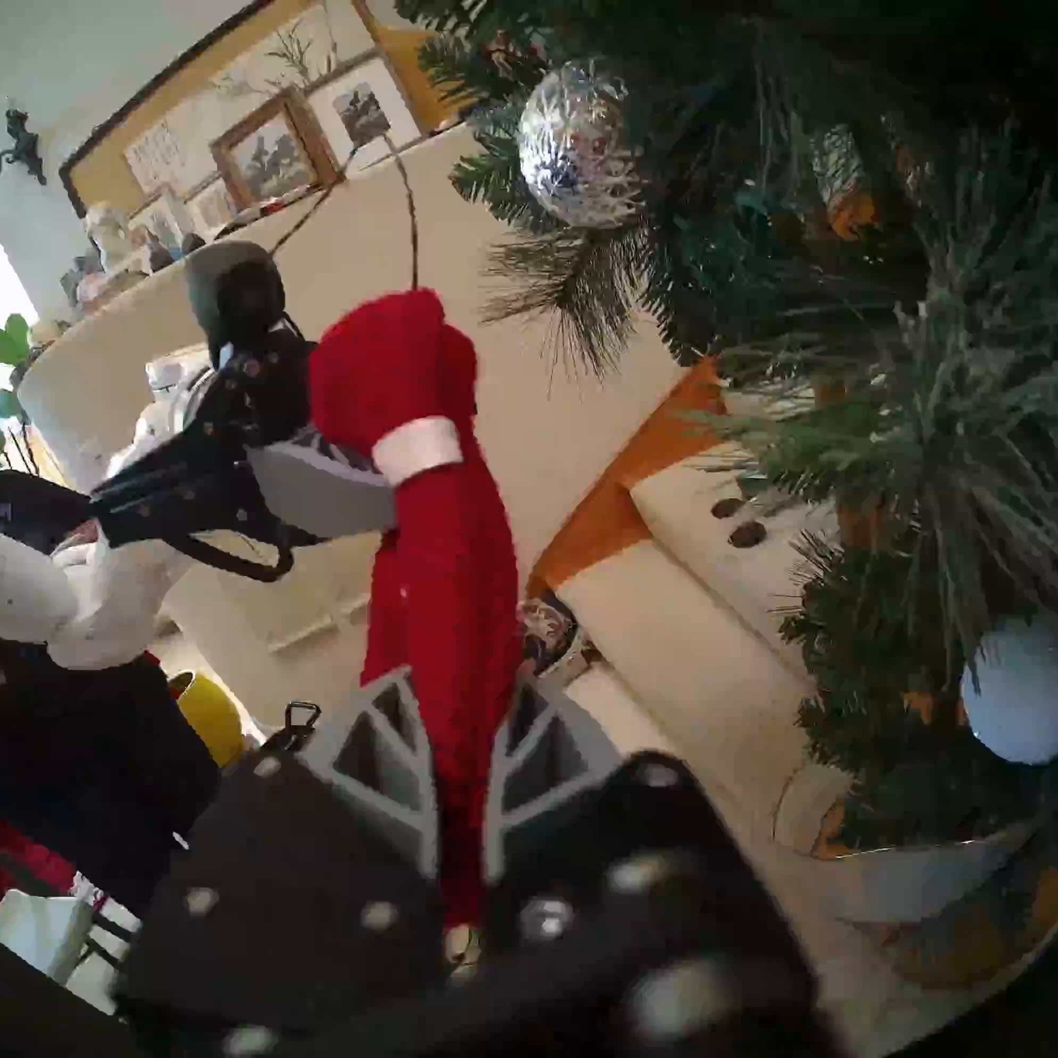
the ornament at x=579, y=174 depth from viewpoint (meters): 0.208
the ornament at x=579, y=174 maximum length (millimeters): 71
